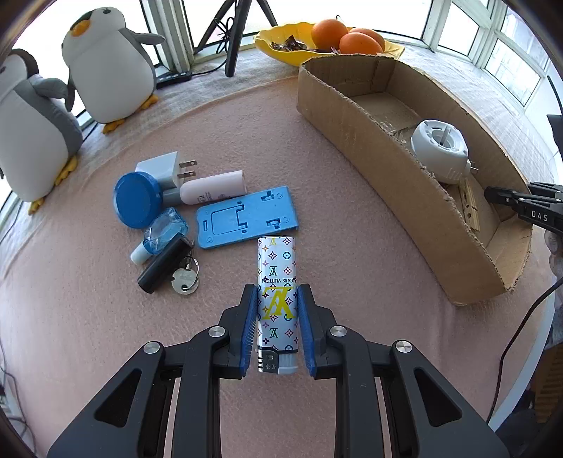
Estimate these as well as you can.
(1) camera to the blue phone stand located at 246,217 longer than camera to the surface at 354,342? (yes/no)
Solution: Yes
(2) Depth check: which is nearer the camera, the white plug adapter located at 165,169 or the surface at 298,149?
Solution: The white plug adapter located at 165,169
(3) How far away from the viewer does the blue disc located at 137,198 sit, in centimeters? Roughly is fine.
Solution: 15 cm
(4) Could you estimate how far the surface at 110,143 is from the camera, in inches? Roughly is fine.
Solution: 9 in
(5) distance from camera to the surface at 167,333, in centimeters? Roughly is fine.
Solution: 13 cm
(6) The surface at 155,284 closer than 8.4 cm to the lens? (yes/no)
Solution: No
